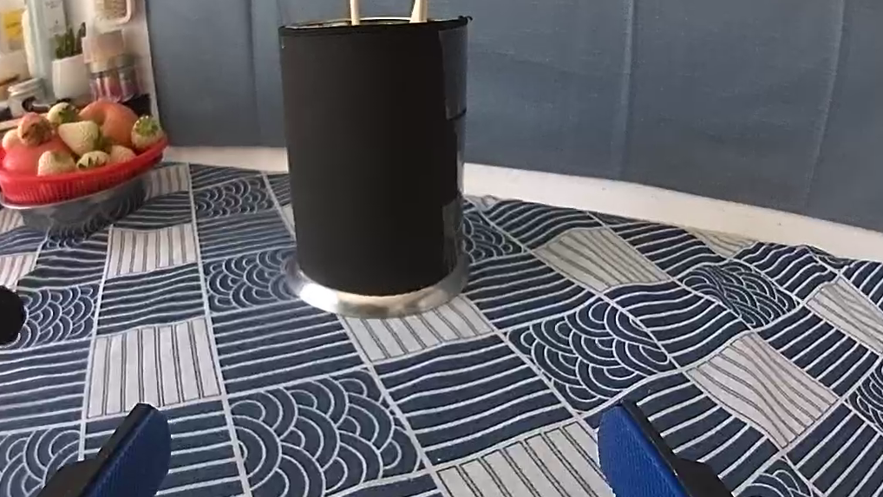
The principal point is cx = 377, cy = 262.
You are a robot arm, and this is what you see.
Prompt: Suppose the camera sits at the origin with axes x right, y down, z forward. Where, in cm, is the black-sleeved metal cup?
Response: (-0.3, -7.9, 25.1)

